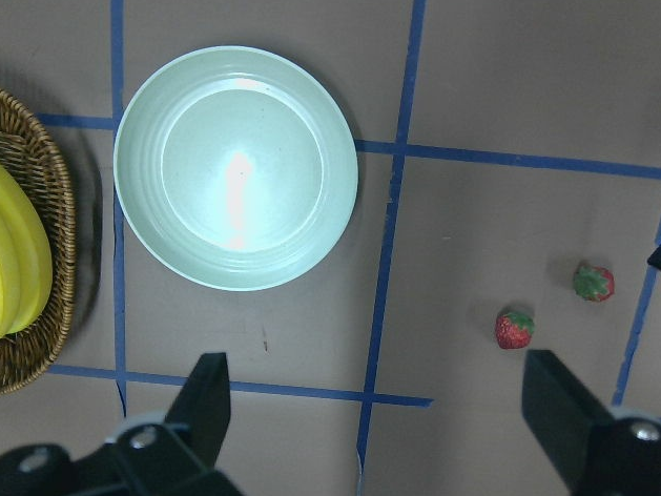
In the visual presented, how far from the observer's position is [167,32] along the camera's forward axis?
394 mm

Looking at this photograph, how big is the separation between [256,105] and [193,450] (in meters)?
0.332

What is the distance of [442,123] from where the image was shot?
1.332 feet

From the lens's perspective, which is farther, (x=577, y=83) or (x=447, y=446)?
(x=447, y=446)

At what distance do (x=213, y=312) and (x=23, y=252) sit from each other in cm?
15.9

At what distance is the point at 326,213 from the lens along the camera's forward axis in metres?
0.414

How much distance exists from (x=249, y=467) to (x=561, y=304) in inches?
13.40

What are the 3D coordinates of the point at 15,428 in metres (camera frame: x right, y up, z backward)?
(-0.313, -0.179, -0.491)

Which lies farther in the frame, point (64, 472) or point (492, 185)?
point (492, 185)

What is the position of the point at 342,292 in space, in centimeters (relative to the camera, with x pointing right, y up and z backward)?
(1.1, -4.0, -44.5)

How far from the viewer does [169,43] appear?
396 millimetres

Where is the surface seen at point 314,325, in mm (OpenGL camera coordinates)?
(-14, -71, -454)

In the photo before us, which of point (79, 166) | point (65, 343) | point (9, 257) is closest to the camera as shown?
point (9, 257)

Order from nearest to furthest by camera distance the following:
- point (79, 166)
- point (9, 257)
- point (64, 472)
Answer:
point (64, 472), point (9, 257), point (79, 166)

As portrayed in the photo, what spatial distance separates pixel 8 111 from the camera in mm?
391

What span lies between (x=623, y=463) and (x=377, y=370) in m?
0.382

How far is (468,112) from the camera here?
1.323ft

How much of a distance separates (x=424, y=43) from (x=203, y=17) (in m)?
0.177

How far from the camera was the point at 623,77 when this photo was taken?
1.289 feet

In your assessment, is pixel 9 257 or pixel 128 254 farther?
pixel 128 254

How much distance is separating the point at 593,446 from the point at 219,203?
360 millimetres

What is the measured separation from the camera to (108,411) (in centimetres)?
48.2

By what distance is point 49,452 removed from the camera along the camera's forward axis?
0.097 m
